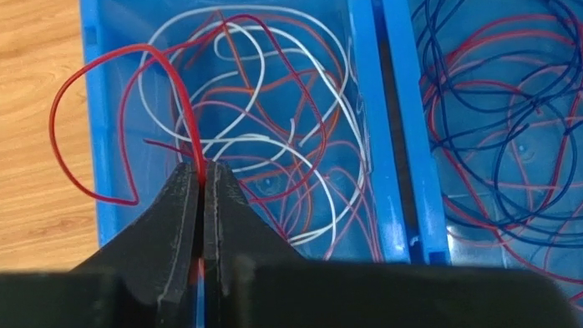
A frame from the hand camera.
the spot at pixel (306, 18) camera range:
356mm
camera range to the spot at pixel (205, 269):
82mm
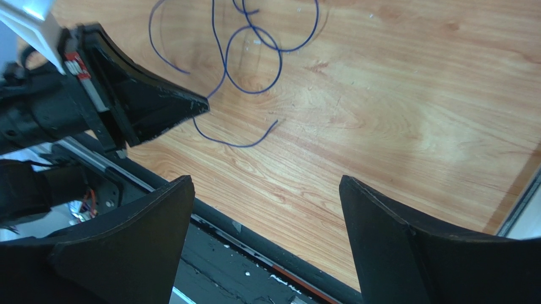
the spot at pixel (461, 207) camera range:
230mm
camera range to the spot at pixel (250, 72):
302mm
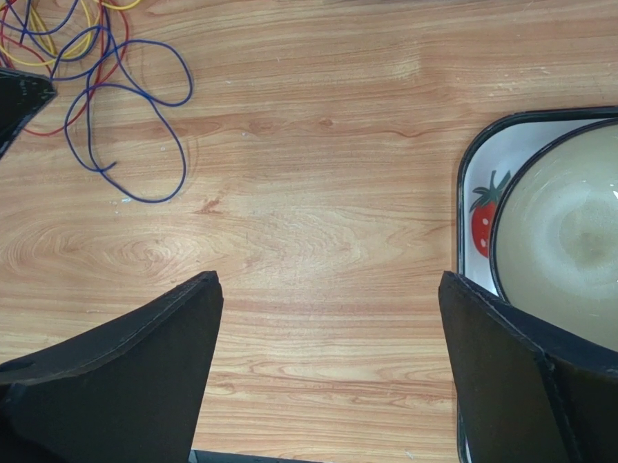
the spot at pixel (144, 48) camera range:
352mm
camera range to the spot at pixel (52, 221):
393mm
